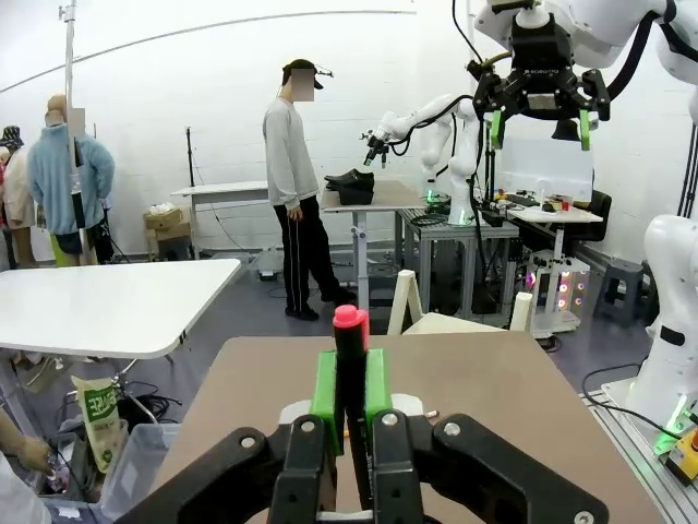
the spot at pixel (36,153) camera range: 182.9 centimeters
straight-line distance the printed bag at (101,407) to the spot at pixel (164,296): 85.4 centimeters
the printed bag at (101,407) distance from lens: 135.3 centimeters
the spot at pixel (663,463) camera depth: 48.6 centimeters
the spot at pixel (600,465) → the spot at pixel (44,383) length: 291.9 centimeters
